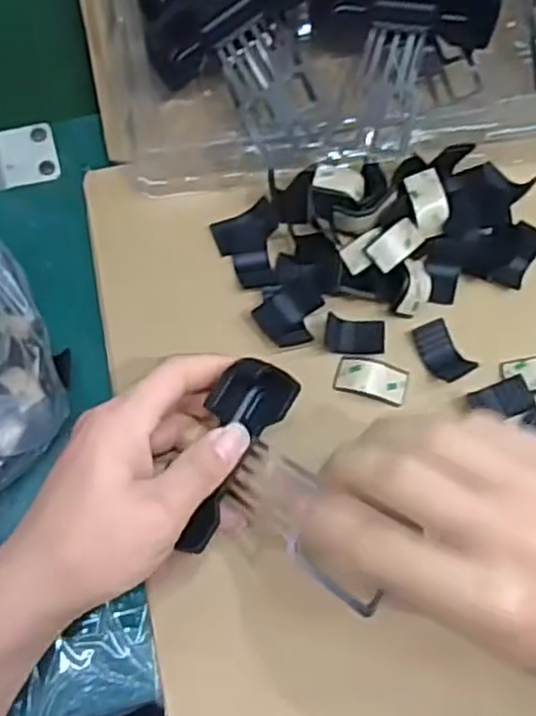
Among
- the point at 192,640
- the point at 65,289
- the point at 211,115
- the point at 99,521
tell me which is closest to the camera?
the point at 99,521

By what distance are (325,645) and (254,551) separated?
2.40 inches

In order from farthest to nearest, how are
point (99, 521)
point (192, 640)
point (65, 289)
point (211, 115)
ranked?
point (211, 115) > point (65, 289) > point (192, 640) > point (99, 521)

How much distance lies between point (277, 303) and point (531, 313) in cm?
14.8

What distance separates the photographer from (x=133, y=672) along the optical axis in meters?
0.342

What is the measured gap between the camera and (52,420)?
0.351 meters

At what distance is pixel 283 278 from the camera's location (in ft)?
1.331

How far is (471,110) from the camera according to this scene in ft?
1.402

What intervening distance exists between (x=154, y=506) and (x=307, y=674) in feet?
0.432

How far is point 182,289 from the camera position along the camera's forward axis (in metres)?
0.404

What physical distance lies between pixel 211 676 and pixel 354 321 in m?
0.208

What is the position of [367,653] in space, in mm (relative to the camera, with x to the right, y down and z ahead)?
(50, 156, 363)

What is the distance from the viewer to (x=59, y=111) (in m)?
0.468

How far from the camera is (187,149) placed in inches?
16.45

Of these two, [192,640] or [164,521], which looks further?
[192,640]

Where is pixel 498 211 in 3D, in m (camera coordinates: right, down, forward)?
(0.127, -0.081, 0.430)

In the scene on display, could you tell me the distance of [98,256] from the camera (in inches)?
15.88

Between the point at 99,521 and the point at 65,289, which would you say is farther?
the point at 65,289

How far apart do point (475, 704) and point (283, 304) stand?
23.2cm

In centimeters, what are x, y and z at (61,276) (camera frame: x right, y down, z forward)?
(-12.2, -4.6, 39.7)

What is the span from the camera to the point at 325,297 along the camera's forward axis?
0.407 meters

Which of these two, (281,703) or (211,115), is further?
(211,115)

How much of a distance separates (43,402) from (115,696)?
0.157m
